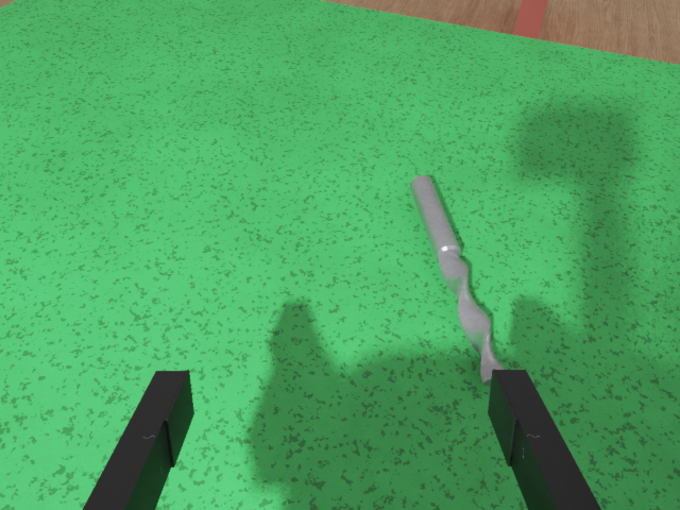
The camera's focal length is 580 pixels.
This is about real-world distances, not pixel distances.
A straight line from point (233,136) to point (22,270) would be 124 millimetres long.
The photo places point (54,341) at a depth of 210 millimetres.
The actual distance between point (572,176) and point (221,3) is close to 287 millimetres.
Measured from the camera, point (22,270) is 234 millimetres away.
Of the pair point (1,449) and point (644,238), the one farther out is point (644,238).
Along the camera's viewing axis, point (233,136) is 309 millimetres out.
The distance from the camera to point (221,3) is 433 millimetres.
